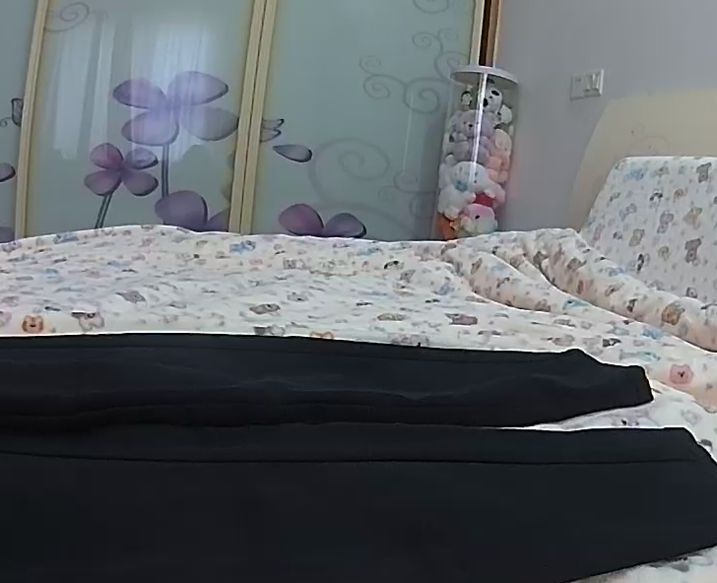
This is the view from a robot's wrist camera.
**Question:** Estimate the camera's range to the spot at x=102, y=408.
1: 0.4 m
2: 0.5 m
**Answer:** 1

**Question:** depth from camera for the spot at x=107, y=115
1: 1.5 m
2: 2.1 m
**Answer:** 2

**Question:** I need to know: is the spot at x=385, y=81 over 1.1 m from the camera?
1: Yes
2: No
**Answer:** 1

